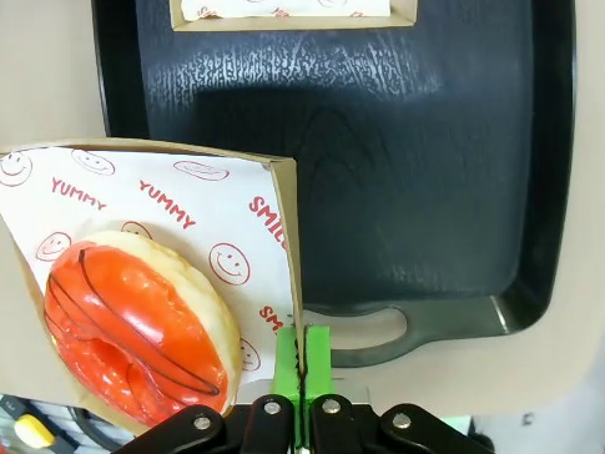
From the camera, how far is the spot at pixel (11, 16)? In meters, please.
0.256 meters.
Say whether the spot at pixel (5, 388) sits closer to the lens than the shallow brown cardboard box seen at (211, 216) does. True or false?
False.
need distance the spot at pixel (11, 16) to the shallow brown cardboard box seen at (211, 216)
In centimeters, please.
26.3 centimeters.
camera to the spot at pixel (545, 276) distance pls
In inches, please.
11.0 inches.
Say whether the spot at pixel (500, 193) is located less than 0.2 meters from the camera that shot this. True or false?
False.
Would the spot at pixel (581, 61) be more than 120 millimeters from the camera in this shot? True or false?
True.
